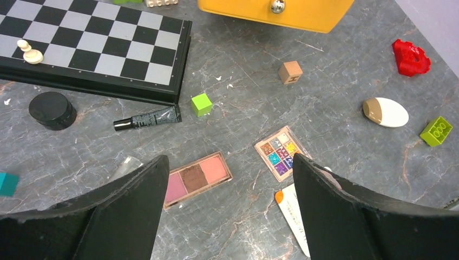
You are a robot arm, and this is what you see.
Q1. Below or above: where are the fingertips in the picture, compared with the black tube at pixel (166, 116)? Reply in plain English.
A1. The fingertips appear below the black tube at pixel (166, 116) in the picture.

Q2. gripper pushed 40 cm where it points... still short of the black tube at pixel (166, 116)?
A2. No

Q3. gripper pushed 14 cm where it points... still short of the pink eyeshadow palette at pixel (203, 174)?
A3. No

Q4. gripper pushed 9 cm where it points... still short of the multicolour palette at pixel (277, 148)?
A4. Yes

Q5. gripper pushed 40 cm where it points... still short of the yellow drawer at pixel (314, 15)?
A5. No

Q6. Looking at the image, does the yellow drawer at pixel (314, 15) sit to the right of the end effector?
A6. Yes

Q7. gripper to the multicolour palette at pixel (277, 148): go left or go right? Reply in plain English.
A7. Horizontally, the multicolour palette at pixel (277, 148) is offset from the gripper to the right.

